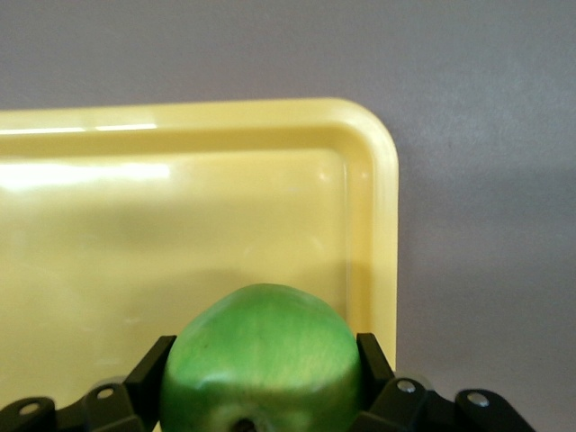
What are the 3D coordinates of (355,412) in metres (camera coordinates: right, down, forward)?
(0.023, 0.067, 0.119)

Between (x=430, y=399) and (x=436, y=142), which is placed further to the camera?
(x=436, y=142)

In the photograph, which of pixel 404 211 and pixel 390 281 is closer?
pixel 390 281

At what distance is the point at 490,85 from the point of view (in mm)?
202

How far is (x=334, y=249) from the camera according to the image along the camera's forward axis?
21.3 centimetres

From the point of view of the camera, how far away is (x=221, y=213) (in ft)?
0.708

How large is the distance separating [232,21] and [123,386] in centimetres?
19.6

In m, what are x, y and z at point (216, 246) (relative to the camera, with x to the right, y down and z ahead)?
(-0.046, 0.018, 0.219)

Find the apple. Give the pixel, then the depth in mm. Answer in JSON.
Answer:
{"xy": [263, 359], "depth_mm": 116}

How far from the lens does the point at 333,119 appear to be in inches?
7.05

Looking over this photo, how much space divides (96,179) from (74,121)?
0.042 meters

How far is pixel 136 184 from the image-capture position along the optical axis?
21.6 centimetres

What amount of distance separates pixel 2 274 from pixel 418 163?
27.8 cm

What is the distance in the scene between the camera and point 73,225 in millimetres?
222

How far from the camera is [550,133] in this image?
0.668 ft

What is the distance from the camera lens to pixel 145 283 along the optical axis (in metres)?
0.224

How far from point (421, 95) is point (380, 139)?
0.168ft

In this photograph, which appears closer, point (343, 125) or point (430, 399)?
point (430, 399)
